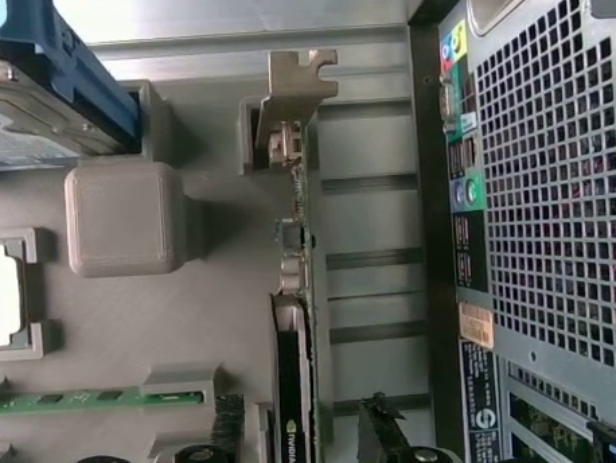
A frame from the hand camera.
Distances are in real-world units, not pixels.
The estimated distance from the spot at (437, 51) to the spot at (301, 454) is 20 centimeters.
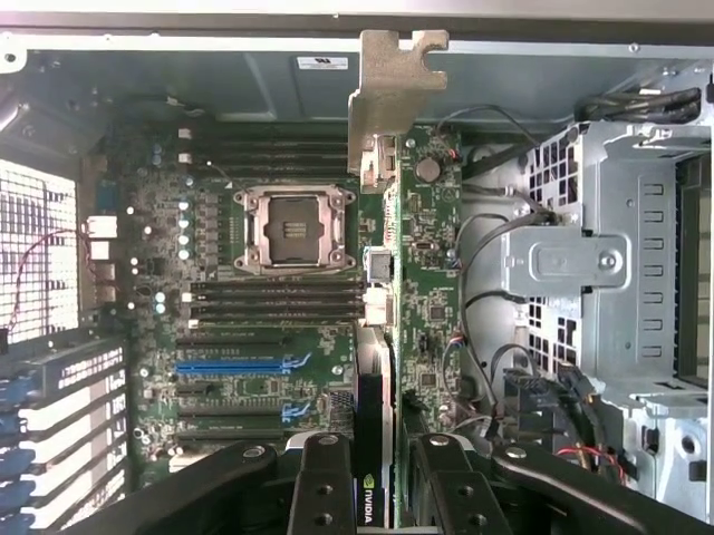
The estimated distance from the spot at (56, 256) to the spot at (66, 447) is 13 centimeters.
